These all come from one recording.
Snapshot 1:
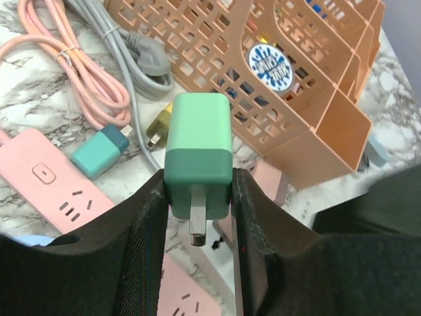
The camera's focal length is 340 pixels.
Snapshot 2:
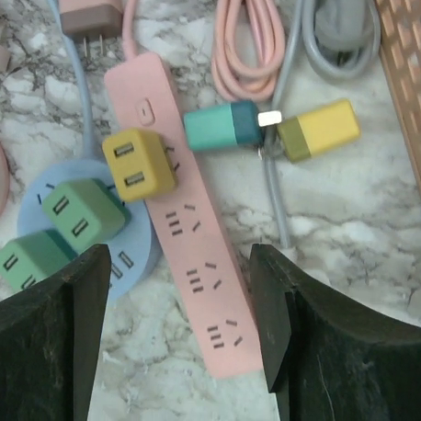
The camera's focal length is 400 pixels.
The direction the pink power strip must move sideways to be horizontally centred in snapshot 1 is right.
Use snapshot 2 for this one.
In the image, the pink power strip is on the left.
